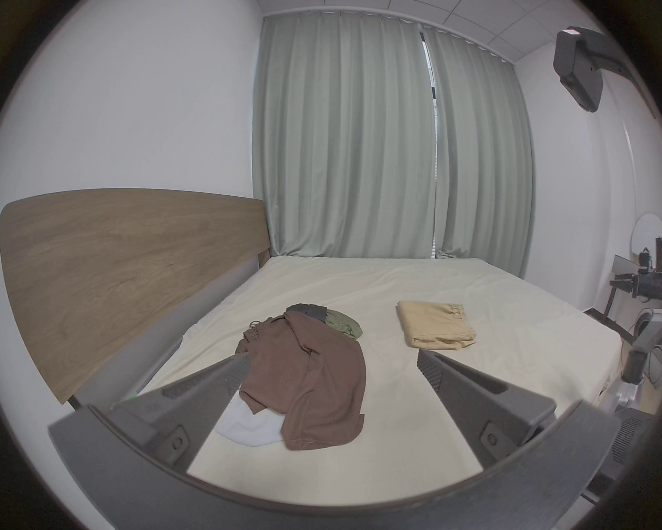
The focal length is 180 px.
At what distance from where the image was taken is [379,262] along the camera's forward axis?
135.5 cm

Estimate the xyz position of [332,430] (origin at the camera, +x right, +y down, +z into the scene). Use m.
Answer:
(0.003, 0.279, 0.235)

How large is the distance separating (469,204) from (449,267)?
26.64 inches

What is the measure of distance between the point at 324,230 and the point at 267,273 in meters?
0.602

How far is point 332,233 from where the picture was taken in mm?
1429

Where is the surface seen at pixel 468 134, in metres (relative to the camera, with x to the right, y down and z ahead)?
(1.213, -1.157, 1.108)

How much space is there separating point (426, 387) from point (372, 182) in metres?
1.375

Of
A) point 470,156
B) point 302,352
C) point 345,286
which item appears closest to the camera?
point 302,352

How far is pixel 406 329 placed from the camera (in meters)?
0.527

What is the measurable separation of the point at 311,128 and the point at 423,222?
3.920ft

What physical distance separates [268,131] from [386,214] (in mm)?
1148

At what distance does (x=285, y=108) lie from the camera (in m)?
1.094

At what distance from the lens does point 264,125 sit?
1.112 meters

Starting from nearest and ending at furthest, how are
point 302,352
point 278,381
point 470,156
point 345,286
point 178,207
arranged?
point 278,381 → point 302,352 → point 178,207 → point 345,286 → point 470,156

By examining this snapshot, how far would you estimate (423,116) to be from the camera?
1.126 meters

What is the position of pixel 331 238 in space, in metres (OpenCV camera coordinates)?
(0.004, -0.215, 1.439)

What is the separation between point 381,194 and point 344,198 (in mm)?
298

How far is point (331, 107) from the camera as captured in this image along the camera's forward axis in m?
1.135

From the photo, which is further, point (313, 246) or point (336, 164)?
point (313, 246)

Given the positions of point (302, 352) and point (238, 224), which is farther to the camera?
point (238, 224)

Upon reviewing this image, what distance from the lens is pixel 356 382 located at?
362mm

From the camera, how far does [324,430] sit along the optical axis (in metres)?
0.234

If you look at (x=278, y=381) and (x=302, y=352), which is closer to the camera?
(x=278, y=381)
